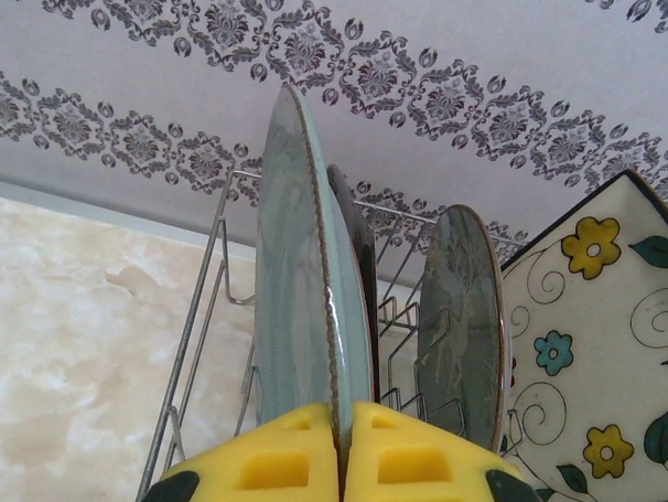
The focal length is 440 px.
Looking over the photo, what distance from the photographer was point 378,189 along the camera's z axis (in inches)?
16.67

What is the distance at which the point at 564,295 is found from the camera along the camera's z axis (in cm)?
34.2

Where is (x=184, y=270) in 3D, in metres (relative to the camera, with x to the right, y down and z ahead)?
(-0.143, 0.019, 0.413)

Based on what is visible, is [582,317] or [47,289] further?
[47,289]

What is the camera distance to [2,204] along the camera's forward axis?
1.290 ft

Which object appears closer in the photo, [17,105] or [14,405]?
[14,405]

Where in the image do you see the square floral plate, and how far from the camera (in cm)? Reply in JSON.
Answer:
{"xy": [596, 345], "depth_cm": 30.4}

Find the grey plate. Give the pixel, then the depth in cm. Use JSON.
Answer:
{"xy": [458, 322], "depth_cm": 34.3}

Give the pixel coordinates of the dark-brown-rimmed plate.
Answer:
(363, 268)

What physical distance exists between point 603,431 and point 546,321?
92 mm

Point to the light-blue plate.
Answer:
(299,278)

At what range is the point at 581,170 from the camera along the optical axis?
0.396 metres

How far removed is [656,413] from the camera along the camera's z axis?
25.6cm

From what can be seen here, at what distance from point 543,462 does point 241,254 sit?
0.328 m

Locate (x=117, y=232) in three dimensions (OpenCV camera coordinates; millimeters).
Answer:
(-209, -18, 416)

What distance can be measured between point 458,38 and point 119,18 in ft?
0.814

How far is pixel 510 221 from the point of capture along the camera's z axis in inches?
17.48

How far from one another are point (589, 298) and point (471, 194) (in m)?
0.147

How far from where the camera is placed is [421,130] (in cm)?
37.5

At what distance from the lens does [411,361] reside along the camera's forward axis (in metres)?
0.431

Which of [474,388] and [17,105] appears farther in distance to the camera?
[17,105]
